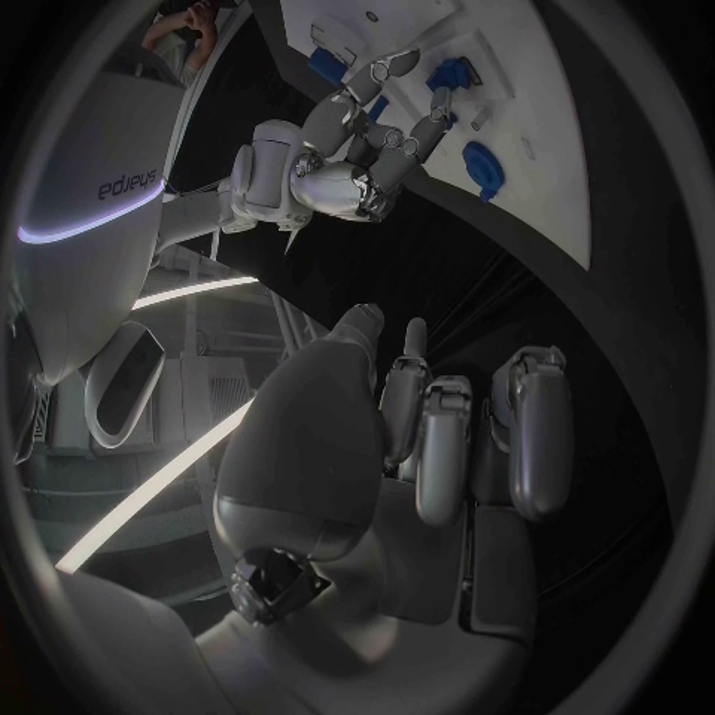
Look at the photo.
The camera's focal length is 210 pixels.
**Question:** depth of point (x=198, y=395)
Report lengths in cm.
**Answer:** 180.3 cm.

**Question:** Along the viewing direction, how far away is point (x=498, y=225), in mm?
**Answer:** 269 mm.

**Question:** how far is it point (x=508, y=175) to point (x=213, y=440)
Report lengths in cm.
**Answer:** 160.9 cm.

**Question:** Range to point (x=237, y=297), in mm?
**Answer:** 2779 mm.

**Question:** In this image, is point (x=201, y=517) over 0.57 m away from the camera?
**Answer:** Yes.

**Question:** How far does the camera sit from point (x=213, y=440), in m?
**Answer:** 1.113 m.

